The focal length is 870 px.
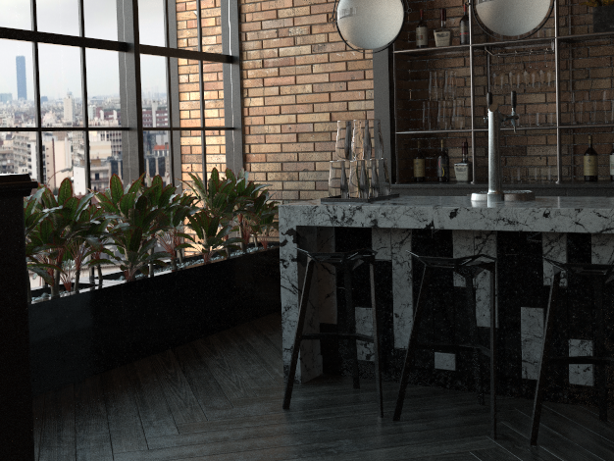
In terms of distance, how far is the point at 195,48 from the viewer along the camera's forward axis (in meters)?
6.30

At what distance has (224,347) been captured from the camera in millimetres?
5231

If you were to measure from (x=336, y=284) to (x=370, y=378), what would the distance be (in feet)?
1.63

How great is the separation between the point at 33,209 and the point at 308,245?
56.0 inches

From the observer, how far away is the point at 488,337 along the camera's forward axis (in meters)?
4.11

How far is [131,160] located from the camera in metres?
5.70

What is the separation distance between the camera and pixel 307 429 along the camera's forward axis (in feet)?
12.2

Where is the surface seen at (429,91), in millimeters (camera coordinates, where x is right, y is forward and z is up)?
(859, 6101, 977)

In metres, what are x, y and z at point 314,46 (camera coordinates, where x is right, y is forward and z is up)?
(0.05, 6.35, 1.36)

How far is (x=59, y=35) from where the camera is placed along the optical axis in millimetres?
5102

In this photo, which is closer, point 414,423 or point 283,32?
point 414,423

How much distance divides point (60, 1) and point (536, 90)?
3.21 meters

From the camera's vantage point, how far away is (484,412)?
12.8ft

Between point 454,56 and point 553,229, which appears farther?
point 454,56

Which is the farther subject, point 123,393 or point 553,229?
point 123,393

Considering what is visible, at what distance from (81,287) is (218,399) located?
3.93ft

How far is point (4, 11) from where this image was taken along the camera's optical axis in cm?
476

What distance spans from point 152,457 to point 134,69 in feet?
9.70

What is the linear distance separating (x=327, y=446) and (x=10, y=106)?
8.80 ft

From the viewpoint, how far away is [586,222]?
11.9 ft

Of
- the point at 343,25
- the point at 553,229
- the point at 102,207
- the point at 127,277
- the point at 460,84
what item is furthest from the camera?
the point at 460,84

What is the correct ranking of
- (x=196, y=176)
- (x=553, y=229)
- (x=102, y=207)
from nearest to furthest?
(x=553, y=229) < (x=102, y=207) < (x=196, y=176)

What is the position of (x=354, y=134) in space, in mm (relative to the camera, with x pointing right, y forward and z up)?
(245, 4474, 494)
